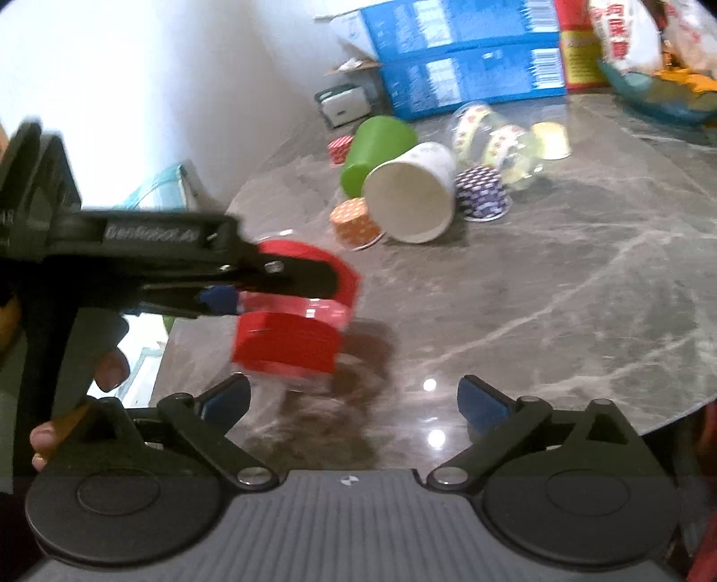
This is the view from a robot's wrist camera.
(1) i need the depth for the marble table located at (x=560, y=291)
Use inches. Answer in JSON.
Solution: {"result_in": 7.1}
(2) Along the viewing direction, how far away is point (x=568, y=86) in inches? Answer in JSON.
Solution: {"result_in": 15.2}
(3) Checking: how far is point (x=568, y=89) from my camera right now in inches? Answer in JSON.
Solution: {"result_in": 15.6}
